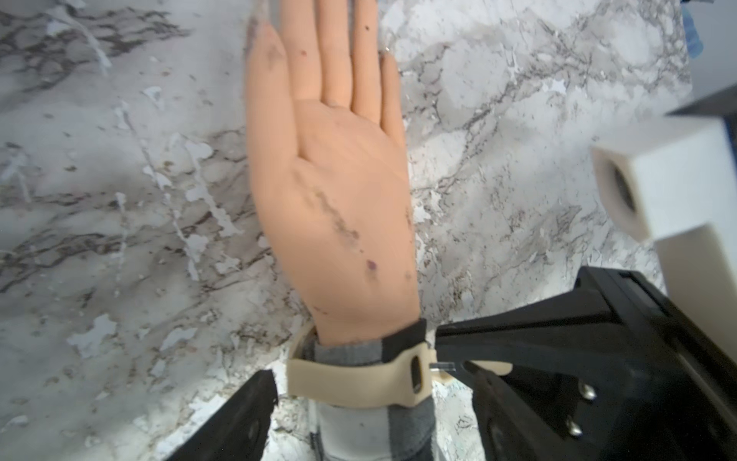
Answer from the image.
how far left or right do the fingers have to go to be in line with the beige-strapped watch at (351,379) 0.8 centimeters left.
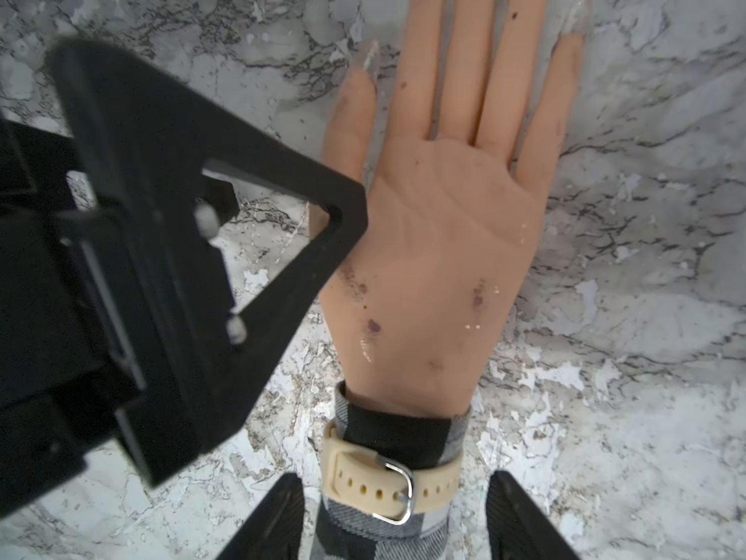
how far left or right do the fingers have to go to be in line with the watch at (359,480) 1.0 centimeters left.
